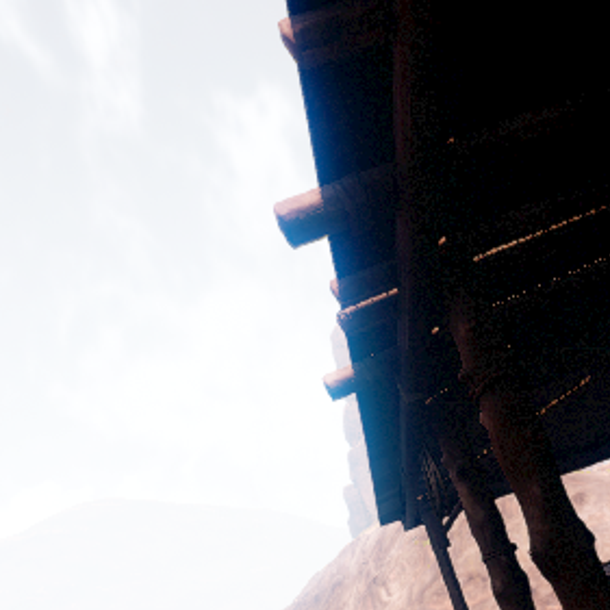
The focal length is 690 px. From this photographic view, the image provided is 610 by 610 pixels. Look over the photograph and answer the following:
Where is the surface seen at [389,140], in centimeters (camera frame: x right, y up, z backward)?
(41, 73, -328)

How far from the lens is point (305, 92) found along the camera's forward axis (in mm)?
2893

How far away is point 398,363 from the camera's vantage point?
16.5 ft

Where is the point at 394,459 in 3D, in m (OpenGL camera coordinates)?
(1.01, -1.74, -7.68)

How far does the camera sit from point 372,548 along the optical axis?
5854 centimetres

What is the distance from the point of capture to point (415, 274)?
12.1 ft

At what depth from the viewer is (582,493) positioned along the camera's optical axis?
4117 centimetres

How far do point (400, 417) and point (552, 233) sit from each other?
7.67 ft

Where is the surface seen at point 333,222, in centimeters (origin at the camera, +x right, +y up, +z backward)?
(15, 36, -332)

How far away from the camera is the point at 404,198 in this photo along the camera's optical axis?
127 inches

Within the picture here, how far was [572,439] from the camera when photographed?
9972 millimetres

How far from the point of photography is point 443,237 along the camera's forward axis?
4.11 meters

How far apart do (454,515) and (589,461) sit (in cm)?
254

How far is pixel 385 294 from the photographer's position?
4.41 metres
